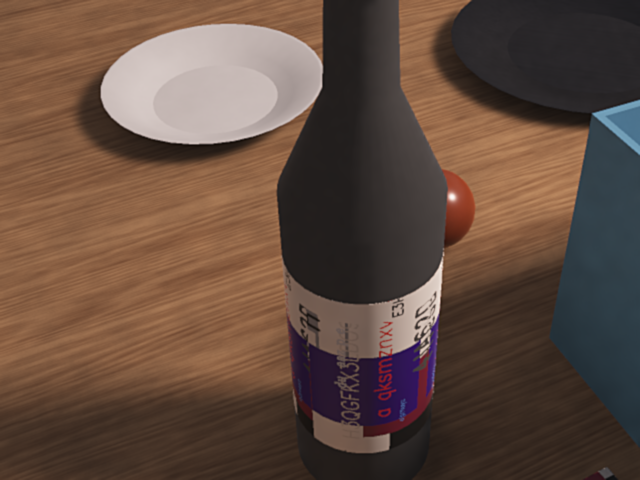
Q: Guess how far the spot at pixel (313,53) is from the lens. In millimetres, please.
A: About 815 mm.
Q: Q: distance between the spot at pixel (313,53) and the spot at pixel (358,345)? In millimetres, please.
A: About 446 mm.
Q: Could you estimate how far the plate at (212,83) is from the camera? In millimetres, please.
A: About 820 mm.
